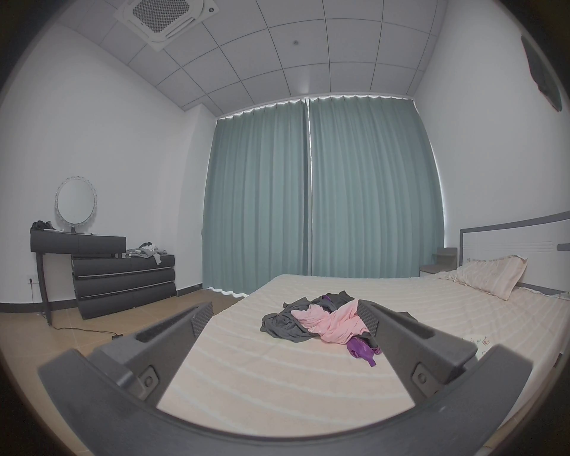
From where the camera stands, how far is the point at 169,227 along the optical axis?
1745mm

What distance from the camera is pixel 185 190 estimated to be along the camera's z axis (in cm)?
181.8

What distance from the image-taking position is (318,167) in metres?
1.80

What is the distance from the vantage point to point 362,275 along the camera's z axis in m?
1.58

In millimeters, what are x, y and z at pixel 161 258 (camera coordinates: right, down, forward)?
(-1435, 358, 1494)

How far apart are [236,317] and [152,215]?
1.95 m

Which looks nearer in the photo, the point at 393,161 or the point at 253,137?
the point at 393,161

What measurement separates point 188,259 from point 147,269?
58.4 centimetres

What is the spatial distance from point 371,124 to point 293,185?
4.613 ft

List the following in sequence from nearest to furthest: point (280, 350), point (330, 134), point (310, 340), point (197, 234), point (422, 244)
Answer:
1. point (280, 350)
2. point (310, 340)
3. point (422, 244)
4. point (330, 134)
5. point (197, 234)

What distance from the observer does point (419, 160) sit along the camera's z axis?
1471mm

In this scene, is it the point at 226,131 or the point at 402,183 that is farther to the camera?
the point at 226,131

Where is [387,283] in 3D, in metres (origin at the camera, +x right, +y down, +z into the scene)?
(0.866, 0.465, 1.098)

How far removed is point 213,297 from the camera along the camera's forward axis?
1.80 m

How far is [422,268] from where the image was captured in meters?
1.43

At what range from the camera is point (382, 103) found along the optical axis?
1625 millimetres

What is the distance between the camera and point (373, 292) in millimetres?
933

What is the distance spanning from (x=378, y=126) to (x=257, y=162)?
1.75 meters

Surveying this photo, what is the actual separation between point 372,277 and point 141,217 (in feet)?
9.49

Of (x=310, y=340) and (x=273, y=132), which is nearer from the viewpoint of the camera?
(x=310, y=340)

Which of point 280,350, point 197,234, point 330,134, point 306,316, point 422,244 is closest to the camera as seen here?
point 280,350

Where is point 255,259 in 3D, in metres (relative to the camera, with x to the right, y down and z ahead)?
(-0.358, 0.392, 1.921)

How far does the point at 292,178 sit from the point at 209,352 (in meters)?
1.84
